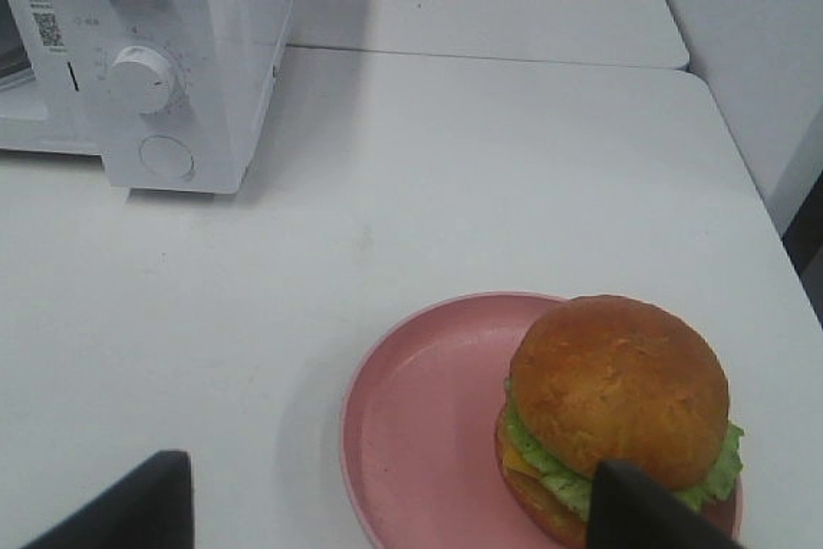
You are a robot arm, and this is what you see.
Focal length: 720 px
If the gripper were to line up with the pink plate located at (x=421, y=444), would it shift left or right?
Right
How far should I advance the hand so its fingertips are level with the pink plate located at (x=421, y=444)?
9.6 in
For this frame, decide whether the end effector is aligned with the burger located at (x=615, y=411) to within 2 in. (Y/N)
N
